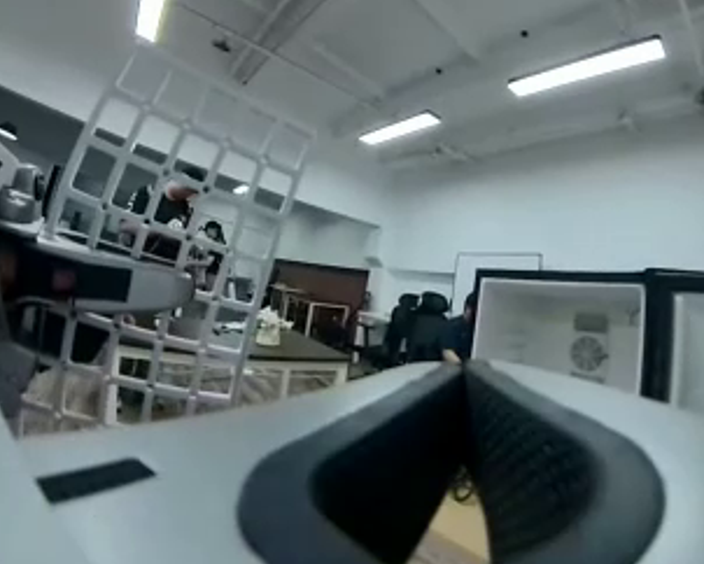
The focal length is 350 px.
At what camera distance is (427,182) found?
5033 mm

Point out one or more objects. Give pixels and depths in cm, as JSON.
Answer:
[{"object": "shelf", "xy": [150, 224], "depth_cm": 22.8}]

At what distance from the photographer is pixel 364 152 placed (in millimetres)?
5372

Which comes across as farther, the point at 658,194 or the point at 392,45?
the point at 392,45

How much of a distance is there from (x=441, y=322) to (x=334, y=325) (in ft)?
10.607

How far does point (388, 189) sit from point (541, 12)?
12.828ft

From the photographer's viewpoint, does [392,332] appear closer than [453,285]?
Yes

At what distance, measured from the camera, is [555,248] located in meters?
3.311

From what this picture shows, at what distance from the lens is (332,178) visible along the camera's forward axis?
17.440ft

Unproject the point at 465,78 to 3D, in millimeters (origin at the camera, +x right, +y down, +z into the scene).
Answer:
(1044, -2005, 2944)

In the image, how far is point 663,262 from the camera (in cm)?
237.0

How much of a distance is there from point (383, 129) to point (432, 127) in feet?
2.739

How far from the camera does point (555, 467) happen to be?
6.7 centimetres

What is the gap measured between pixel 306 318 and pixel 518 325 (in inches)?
223.34

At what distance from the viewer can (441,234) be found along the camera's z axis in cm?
471.9

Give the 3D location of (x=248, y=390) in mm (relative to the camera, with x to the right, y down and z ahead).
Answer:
(-985, 1024, 3512)

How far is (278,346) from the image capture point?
210.3 centimetres

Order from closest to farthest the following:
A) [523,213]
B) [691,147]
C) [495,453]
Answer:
[495,453] → [691,147] → [523,213]
